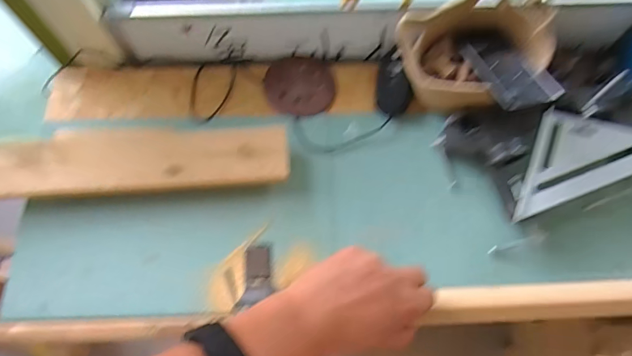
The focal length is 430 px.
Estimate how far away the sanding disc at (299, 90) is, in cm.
69.6
